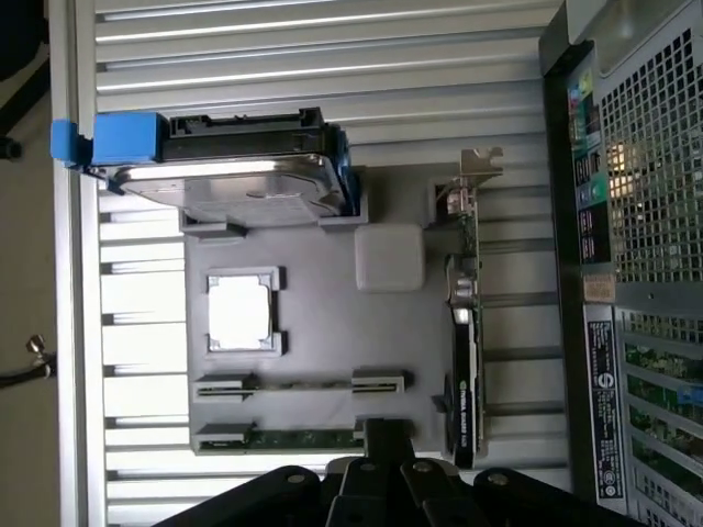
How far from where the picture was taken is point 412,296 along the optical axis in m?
0.312

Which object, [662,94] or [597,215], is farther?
[597,215]

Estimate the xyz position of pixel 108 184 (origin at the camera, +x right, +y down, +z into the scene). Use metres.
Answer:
(-0.110, -0.038, 0.194)

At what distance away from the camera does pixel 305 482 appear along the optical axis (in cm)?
9.8

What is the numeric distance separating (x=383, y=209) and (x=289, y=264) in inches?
3.15

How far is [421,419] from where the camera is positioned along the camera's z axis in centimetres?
30.7

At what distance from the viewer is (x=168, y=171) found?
17.6 cm

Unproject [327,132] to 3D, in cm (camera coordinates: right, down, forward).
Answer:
(-0.9, -5.6, 17.7)

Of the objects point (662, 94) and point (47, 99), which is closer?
point (662, 94)

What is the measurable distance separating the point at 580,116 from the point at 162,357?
344mm

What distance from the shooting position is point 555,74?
300 mm

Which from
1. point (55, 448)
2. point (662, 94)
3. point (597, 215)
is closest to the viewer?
point (662, 94)

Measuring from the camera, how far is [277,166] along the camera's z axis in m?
0.176

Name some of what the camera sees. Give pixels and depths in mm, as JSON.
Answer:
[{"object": "expansion card", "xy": [462, 361], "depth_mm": 237}, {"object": "hard drive", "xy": [231, 182], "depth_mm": 189}, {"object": "ram", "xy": [301, 439], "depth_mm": 305}, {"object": "grey tray", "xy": [319, 328], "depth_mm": 316}, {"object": "processor chip", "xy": [242, 311], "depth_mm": 307}]

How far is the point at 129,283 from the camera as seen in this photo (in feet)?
1.096

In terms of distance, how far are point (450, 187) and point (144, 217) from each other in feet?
0.776

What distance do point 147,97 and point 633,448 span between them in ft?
1.425

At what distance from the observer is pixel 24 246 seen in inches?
48.75
